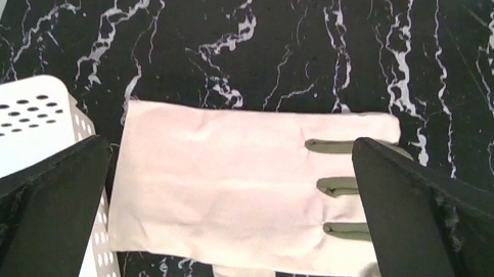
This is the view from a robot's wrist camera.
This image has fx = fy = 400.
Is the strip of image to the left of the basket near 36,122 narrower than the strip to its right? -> yes
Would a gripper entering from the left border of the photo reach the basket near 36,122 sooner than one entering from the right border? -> yes
